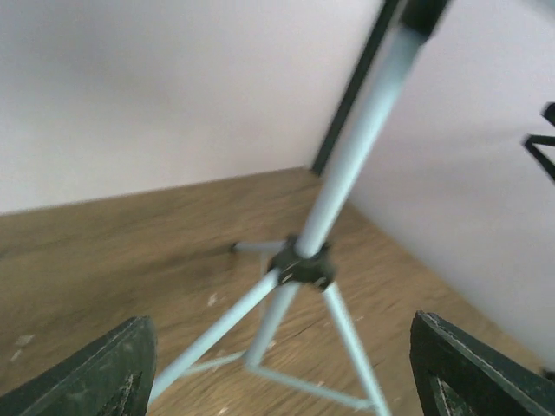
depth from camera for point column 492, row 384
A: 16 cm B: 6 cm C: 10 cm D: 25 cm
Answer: B
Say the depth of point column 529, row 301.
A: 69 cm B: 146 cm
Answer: A
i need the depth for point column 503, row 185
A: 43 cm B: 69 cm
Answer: B
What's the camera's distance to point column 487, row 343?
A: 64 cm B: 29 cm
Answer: A
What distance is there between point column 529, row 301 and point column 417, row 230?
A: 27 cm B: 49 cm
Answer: A
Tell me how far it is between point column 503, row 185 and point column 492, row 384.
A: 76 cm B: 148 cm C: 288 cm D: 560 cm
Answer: A
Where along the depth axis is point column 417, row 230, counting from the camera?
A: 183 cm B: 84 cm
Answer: B
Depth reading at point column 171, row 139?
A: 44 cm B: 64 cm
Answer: B
